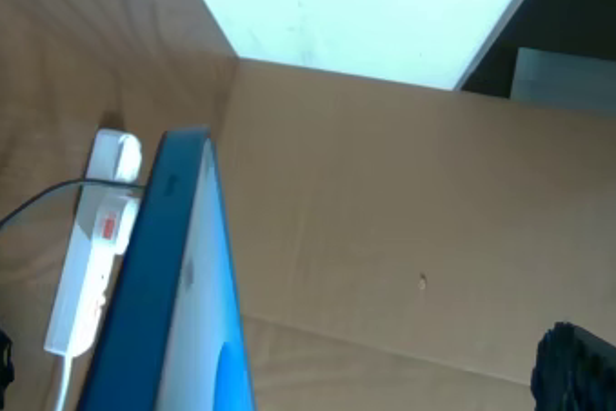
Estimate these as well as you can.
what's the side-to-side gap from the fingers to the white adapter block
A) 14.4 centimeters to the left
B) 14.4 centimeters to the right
A) 14.4 centimeters to the left

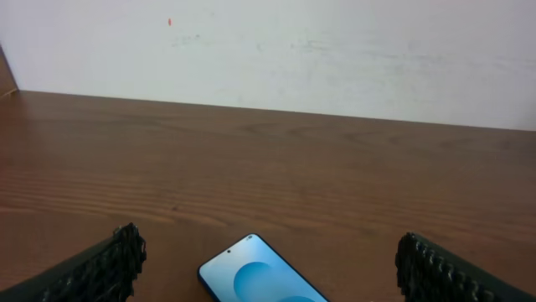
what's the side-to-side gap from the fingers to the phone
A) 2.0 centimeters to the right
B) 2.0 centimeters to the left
B) 2.0 centimeters to the left

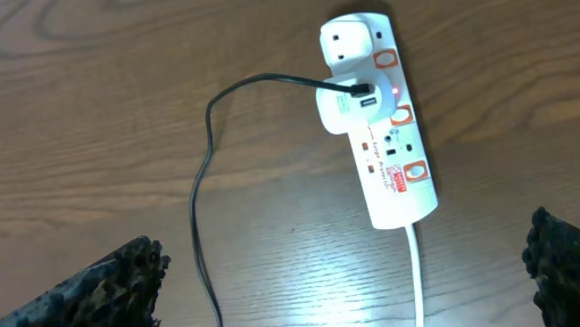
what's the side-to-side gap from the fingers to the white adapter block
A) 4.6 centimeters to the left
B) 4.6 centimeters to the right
B) 4.6 centimeters to the right

